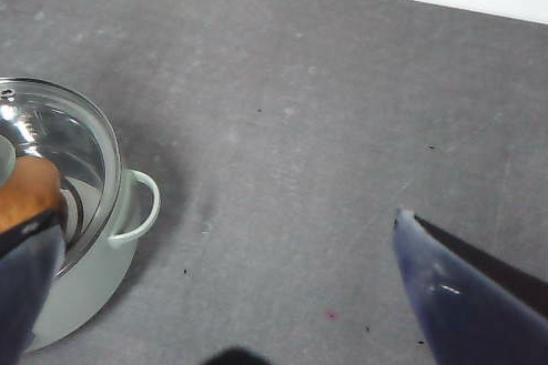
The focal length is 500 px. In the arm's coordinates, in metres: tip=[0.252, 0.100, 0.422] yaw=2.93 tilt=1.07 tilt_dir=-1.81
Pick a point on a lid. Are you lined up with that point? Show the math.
Lid: at (46, 120)
Where the gripper would land if it went straight down: below the image
Gap right in the image ≈ -0.173 m
Gap up in the image ≈ 0.270 m
Image right, in the arm's axes = (cos(yaw), sin(yaw)) = (cos(2.93), sin(2.93)) = (-0.978, 0.210)
Image up, in the arm's axes = (-sin(yaw), cos(yaw)) = (-0.210, -0.978)
Move = gap right × image right + gap up × image up = -0.173 × (-0.978, 0.210) + 0.270 × (-0.210, -0.978) = (0.112, -0.300) m
Goal = tip + move = (0.252, 0.100) + (0.112, -0.300) = (0.364, -0.200) m
Distance to move = √(0.112² + (-0.300)²) = 0.320 m
Lined up (within 0.02 m)? 0.320 ≥ 0.02, so no
